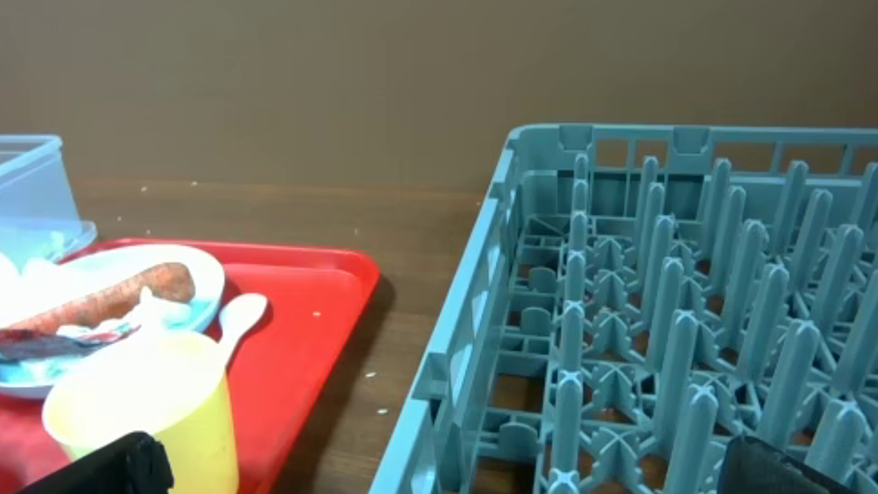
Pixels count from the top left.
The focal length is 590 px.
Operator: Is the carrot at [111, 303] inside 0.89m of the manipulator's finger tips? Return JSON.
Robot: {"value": true}
